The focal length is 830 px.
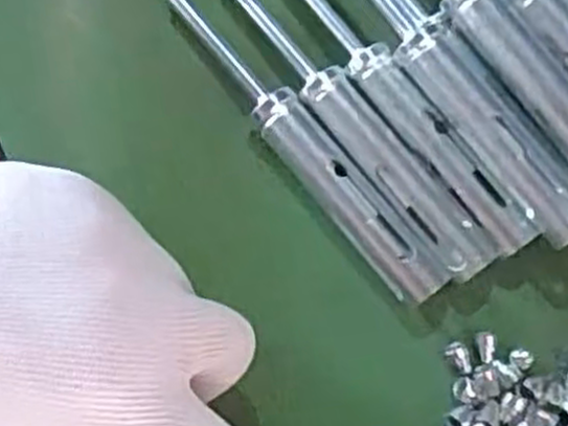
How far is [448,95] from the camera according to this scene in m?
0.297

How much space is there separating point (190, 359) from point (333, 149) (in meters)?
0.101

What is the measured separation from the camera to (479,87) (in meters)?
0.294

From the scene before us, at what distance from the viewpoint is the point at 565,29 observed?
0.991 ft

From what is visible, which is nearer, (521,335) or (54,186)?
(54,186)

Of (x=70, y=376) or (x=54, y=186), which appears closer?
(x=70, y=376)

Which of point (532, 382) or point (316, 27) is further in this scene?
point (316, 27)

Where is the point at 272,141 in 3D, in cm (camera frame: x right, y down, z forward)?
(-0.4, -2.5, 29.5)

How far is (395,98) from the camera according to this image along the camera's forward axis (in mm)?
302

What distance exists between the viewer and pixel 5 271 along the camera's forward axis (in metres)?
0.204

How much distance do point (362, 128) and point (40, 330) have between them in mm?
145

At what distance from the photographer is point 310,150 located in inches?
11.48

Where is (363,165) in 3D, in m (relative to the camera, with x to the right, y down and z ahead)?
(0.027, -0.017, 0.294)

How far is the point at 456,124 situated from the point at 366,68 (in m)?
0.037

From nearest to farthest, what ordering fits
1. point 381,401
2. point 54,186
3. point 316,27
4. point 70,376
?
point 70,376 < point 54,186 < point 381,401 < point 316,27

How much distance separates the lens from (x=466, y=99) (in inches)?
11.61

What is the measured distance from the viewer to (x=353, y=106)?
300 mm

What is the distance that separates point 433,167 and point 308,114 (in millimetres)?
48

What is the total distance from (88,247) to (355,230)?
108 mm

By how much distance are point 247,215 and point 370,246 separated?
0.143ft

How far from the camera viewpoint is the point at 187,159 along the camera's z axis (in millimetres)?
297

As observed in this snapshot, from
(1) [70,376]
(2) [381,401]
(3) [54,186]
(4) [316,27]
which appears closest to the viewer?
(1) [70,376]

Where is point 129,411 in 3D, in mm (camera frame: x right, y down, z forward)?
(-39, 50, 208)
